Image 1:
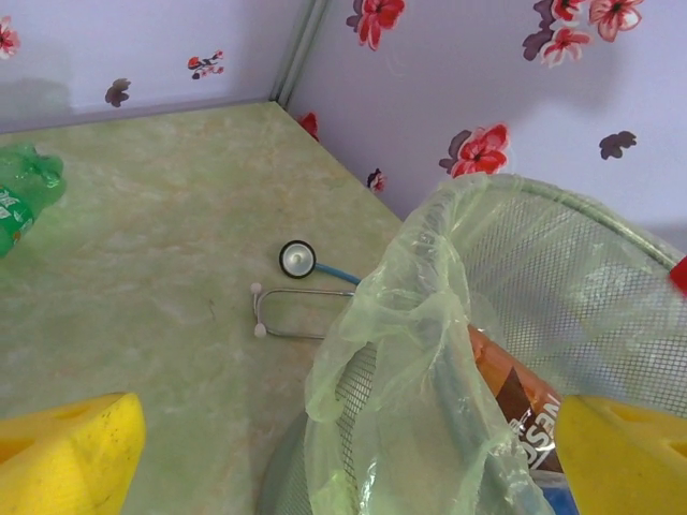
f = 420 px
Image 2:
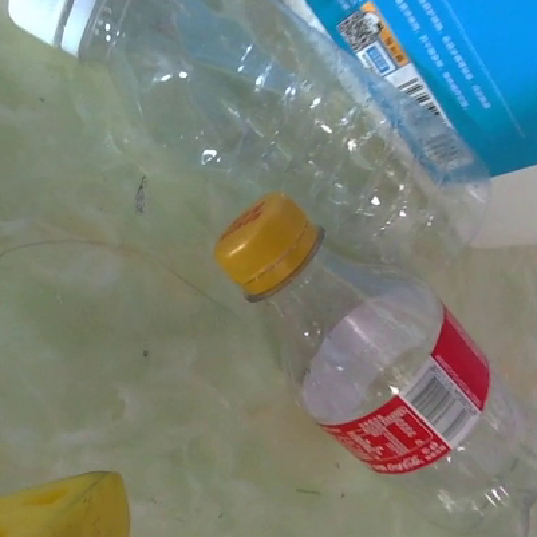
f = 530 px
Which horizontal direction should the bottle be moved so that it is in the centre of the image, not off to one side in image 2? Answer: left
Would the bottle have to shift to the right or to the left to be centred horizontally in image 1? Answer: right
